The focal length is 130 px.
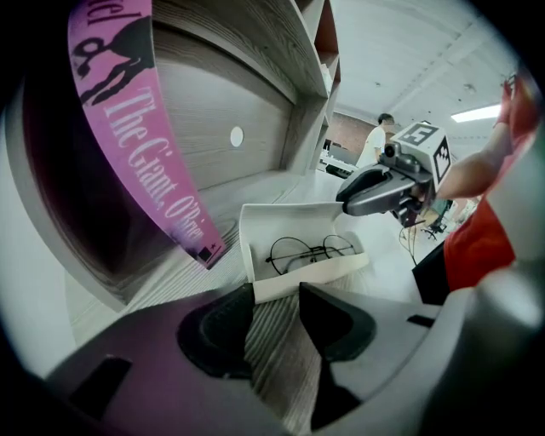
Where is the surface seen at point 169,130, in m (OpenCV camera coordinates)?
(-0.047, -0.039, 0.041)

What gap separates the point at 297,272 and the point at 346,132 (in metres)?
5.29

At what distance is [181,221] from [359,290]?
0.651ft

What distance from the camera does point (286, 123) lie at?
45.2 cm

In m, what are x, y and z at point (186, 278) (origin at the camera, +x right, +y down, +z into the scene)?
(-0.083, 0.059, 0.102)

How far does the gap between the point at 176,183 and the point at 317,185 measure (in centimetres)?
47.3

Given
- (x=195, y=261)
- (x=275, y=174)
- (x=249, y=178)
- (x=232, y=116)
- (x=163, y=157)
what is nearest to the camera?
(x=163, y=157)

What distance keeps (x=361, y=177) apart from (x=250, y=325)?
0.24 meters

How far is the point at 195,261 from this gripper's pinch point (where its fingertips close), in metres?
0.09

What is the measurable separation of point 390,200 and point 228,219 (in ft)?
0.75

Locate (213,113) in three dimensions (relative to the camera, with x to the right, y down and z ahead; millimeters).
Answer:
(-118, -204, 197)

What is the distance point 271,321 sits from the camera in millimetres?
89

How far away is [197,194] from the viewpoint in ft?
0.24

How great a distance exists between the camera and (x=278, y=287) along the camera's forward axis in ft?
0.33

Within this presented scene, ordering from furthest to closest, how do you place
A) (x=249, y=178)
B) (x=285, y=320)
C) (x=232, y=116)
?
(x=249, y=178)
(x=232, y=116)
(x=285, y=320)

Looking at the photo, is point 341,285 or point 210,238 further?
point 341,285

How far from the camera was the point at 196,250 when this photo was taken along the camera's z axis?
90mm

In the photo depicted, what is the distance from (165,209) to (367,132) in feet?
18.00

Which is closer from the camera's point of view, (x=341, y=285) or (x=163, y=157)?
(x=163, y=157)

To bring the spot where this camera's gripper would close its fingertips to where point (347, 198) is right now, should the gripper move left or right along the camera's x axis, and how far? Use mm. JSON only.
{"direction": "right", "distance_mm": 94}

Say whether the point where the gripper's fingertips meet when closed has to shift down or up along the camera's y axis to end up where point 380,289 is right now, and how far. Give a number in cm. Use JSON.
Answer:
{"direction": "down", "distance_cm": 4.0}

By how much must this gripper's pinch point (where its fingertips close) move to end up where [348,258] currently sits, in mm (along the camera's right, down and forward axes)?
(75, -8, 17)

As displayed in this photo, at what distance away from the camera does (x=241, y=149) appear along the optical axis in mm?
316

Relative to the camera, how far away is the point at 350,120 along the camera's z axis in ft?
11.16

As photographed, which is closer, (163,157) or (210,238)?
(163,157)

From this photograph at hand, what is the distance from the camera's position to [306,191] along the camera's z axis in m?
0.38

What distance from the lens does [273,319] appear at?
0.09 m
